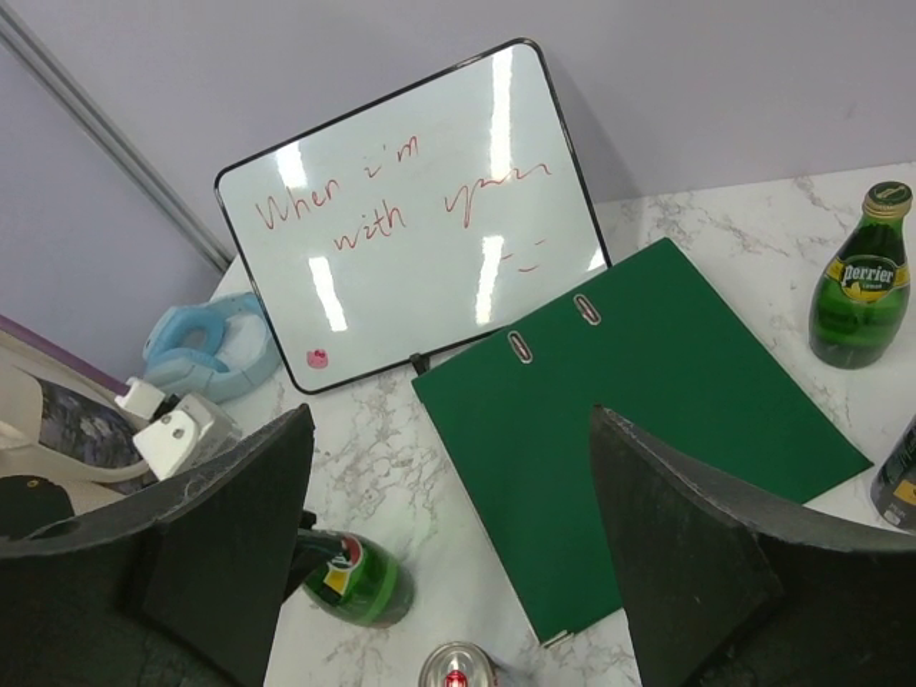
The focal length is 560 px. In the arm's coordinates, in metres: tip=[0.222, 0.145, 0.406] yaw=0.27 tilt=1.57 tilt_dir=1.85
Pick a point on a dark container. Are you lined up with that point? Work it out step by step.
Dark container: pixel (902, 480)
Where the gripper would land if lowered straight down: (634, 677)
Error right in the picture ≈ 0.211 m
Error up in the picture ≈ 0.095 m
Picture right, in the arm's axes = (cos(yaw), sin(yaw)) = (cos(0.27), sin(0.27)) = (0.964, 0.267)
Picture up, in the arm's axes = (-sin(yaw), cos(yaw)) = (-0.267, 0.964)
Move = error right · picture right + error up · picture up = 0.211 · (0.964, 0.267) + 0.095 · (-0.267, 0.964) = (0.178, 0.148) m
Target = tip + move = (0.222, 0.145) + (0.178, 0.148) = (0.400, 0.293) m
Length of the move = √(0.178² + 0.148²) = 0.231 m
Lined up (within 0.02 m)? 0.231 ≥ 0.02, so no
